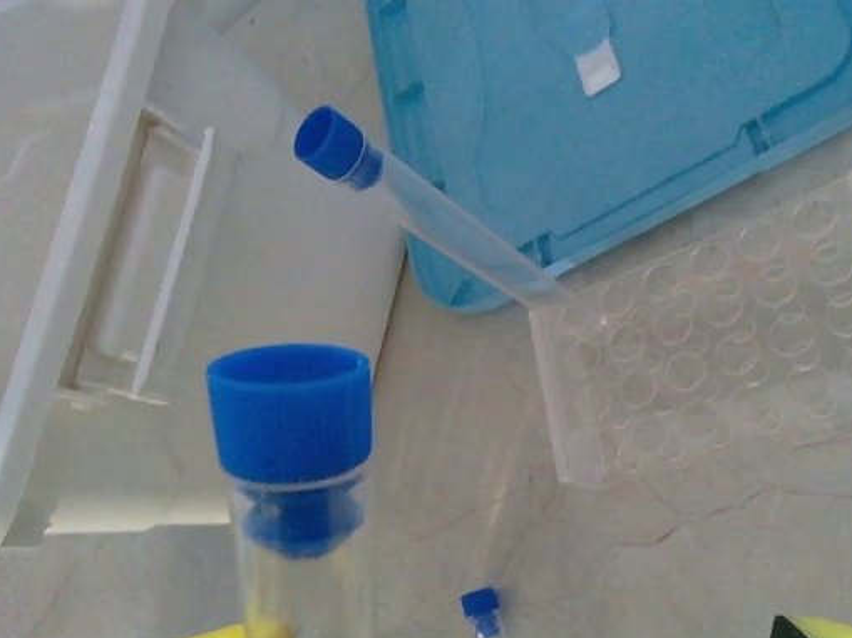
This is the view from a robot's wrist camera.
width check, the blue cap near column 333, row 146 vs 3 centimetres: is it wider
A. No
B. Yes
A
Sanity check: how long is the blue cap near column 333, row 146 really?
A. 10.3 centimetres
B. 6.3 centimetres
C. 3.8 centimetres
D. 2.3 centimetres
D
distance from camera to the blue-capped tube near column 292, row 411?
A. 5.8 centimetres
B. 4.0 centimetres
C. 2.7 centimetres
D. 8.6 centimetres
A
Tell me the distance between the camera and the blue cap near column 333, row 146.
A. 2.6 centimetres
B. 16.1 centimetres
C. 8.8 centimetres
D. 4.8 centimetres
B
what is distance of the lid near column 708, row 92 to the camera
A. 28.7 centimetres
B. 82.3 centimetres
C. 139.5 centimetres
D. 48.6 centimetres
A
